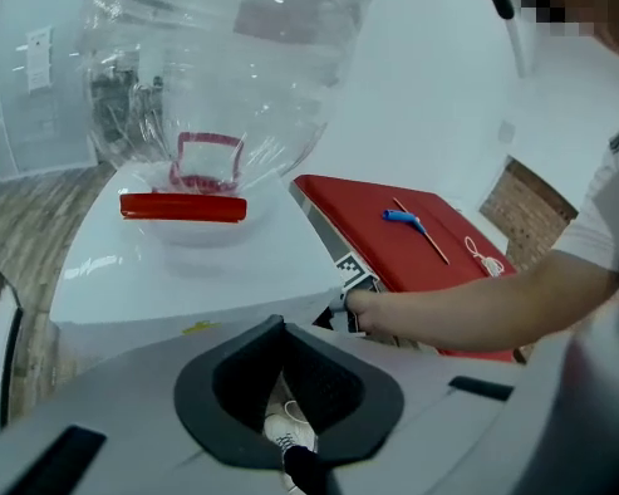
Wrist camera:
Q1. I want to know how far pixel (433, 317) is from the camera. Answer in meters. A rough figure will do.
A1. Somewhere near 0.29 meters.

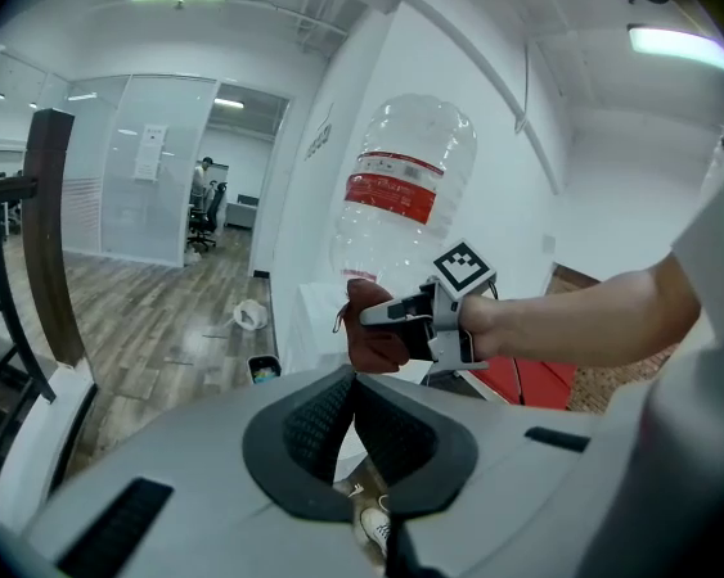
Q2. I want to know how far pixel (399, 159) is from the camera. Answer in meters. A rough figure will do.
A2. Somewhere near 0.29 meters.

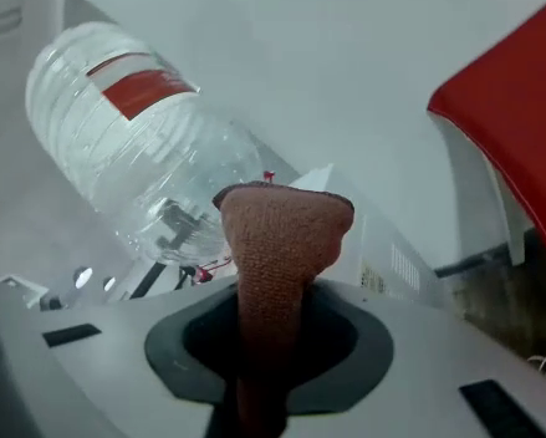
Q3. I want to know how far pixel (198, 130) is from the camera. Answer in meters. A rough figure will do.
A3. Somewhere near 0.19 meters.

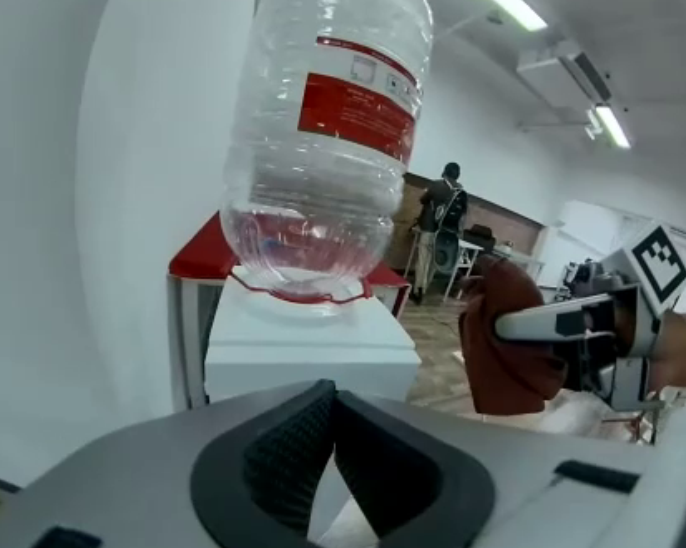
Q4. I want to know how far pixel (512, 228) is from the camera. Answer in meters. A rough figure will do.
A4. Somewhere near 3.99 meters.

